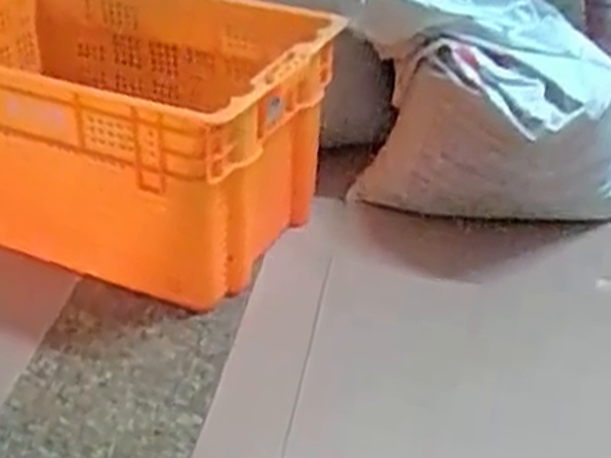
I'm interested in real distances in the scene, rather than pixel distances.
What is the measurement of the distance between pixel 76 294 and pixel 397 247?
562 mm

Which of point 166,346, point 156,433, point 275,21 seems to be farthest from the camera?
point 275,21

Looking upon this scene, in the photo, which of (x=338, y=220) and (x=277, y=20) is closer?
(x=277, y=20)

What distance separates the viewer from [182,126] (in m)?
1.21

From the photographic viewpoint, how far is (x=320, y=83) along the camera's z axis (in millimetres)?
1453

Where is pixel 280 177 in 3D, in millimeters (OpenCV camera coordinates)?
(-35, -74, 1390)

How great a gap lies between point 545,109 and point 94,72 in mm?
770

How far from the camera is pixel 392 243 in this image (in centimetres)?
171.4

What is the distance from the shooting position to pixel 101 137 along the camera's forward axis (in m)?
1.26

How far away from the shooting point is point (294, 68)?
1367 millimetres

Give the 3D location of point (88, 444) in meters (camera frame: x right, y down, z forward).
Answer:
(-0.257, 0.256, 1.164)

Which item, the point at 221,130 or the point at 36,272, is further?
the point at 36,272

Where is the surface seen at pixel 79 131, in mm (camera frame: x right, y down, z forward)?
(-299, -129, 1276)

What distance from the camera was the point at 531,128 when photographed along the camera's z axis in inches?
57.32

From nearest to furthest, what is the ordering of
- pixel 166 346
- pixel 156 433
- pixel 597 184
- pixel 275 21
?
pixel 156 433
pixel 166 346
pixel 275 21
pixel 597 184

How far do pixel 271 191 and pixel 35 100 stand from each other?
35.0cm

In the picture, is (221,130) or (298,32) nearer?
(221,130)

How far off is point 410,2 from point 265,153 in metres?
0.37

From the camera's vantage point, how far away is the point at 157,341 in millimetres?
1315

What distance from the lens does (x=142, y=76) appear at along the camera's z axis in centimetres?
164.4

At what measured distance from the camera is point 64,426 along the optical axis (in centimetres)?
119.3

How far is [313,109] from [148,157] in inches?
12.98

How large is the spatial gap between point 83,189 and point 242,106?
10.81 inches
